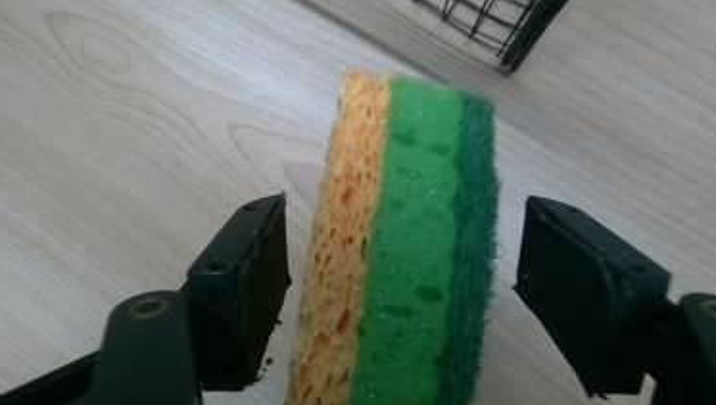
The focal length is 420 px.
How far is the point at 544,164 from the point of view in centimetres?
15.9

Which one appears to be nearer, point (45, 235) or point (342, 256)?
point (342, 256)

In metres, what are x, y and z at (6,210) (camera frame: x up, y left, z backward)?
(-0.003, 0.145, -0.174)

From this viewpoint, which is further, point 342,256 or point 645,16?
point 645,16

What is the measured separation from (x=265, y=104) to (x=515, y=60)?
102mm

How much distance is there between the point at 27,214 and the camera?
173 mm

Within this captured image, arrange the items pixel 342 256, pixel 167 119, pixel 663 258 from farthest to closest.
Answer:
pixel 167 119 > pixel 663 258 > pixel 342 256

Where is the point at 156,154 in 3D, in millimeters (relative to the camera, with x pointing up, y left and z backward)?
(20, 83, -172)

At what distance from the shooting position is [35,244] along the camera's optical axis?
0.17 metres

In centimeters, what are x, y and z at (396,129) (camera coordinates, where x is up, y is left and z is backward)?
(1.1, -0.6, -6.5)

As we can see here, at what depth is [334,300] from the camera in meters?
0.06

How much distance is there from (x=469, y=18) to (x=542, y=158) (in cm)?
6.4

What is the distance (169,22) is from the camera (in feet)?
0.59

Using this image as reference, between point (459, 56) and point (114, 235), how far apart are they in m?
0.16

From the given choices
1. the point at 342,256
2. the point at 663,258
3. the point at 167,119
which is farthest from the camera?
the point at 167,119

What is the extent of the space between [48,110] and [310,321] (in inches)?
7.06

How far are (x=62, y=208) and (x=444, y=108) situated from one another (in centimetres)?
17.2

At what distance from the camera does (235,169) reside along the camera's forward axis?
0.554 feet

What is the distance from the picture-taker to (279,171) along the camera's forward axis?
0.17 meters

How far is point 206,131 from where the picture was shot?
0.17 metres

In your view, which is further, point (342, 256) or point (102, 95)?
point (102, 95)

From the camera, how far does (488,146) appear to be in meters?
0.07

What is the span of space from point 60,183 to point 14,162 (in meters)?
0.02
